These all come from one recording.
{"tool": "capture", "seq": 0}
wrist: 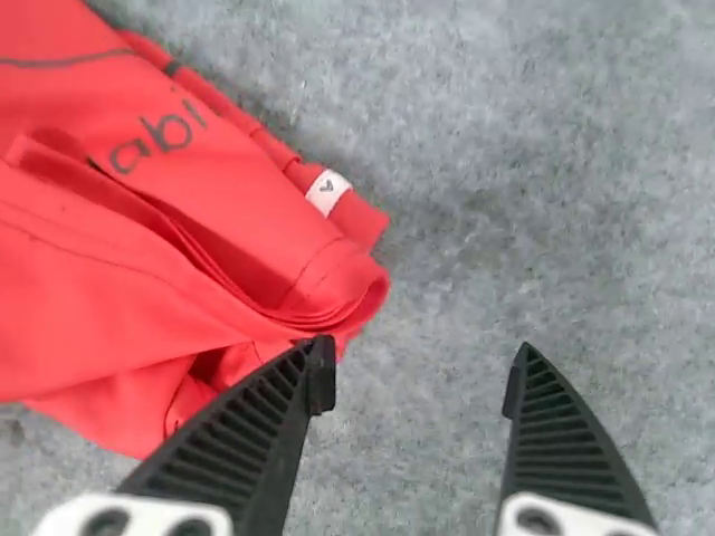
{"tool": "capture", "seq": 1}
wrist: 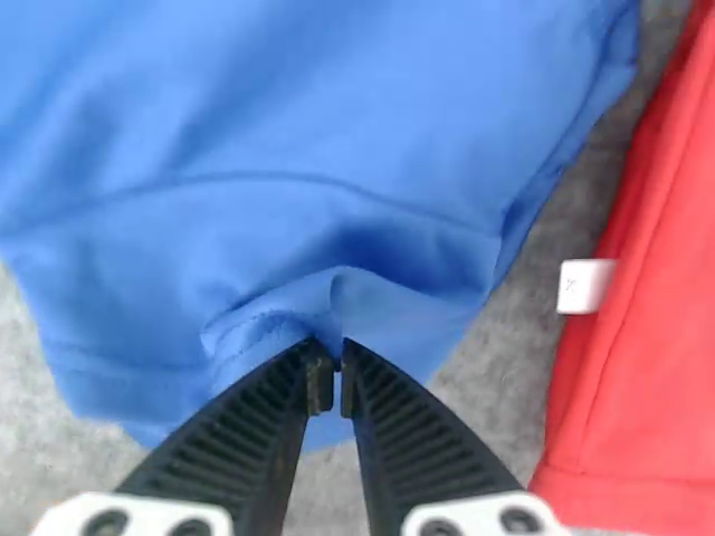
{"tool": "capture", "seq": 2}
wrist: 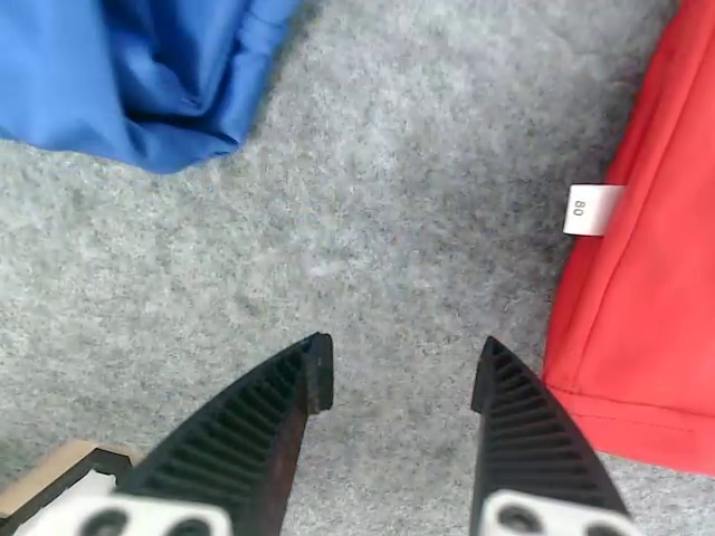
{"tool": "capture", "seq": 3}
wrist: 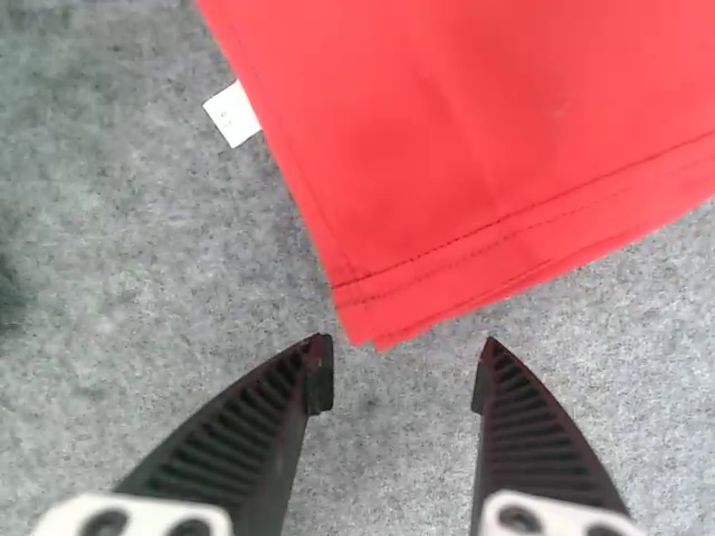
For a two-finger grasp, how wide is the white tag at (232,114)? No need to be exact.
1cm.
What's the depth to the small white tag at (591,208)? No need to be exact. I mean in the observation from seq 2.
15cm.
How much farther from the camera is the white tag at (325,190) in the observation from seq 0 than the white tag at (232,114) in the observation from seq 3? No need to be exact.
4cm.
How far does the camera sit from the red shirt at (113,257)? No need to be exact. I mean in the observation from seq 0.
16cm.
